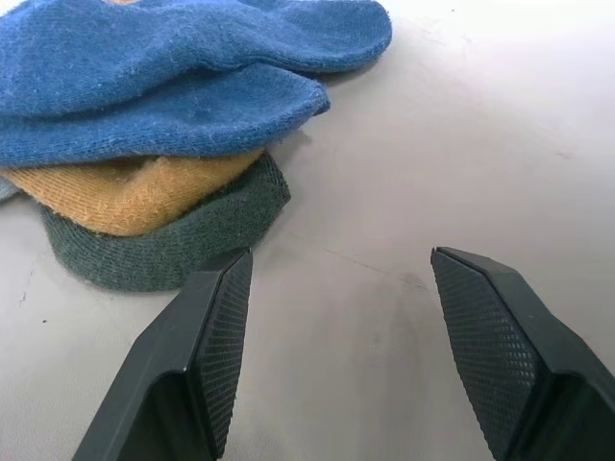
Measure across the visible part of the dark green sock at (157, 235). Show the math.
True span ≈ 6.8 cm
Edges: (59, 260), (283, 205)
Span in the image = sqrt((283 - 59)^2 + (260 - 205)^2) = 231 px
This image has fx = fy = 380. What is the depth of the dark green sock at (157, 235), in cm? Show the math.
Depth = focal length * true span / span in the image = 380 * 6.8 / 231 = 11.2 cm
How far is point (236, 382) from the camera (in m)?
0.08
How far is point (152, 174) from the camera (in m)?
0.10
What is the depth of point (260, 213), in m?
0.12
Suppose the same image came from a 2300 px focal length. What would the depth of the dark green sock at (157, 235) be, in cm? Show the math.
Depth = focal length * true span / span in the image = 2300 * 6.8 / 231 = 67.7 cm
